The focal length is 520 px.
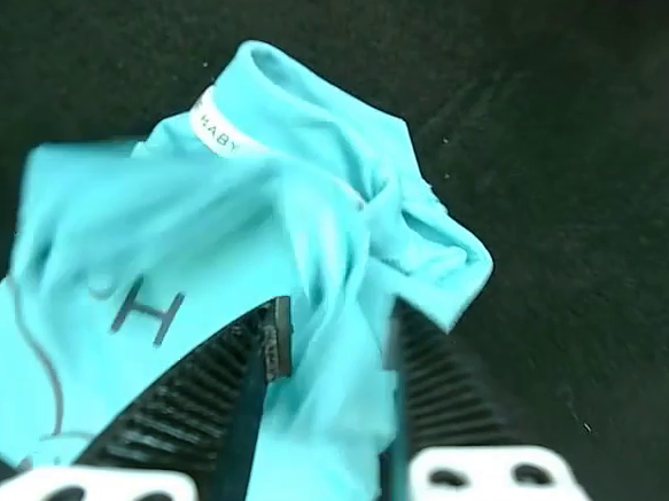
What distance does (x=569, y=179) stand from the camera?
18.0 cm

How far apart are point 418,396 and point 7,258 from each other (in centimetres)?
18.6

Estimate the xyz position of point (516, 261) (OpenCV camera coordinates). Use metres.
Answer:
(0.066, 0.004, 0.187)

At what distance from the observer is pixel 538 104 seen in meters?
0.18

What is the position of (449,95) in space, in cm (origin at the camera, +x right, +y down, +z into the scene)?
(4.0, -5.4, 18.0)

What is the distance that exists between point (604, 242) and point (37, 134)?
8.40 inches

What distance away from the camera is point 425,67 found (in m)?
0.18

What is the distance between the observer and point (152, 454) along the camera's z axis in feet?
0.28

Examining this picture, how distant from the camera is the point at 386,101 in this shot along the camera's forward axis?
183 millimetres

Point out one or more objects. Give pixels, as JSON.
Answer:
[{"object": "teal shirt", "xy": [209, 239]}]

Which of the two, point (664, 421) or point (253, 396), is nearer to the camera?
point (253, 396)

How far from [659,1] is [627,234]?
0.08m

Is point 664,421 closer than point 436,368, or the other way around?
point 436,368

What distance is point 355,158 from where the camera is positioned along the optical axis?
153mm

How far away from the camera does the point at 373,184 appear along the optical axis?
15.4cm

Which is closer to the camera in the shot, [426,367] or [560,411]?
[426,367]

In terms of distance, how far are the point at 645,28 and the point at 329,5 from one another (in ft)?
0.35

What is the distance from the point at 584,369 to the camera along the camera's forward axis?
7.51 inches
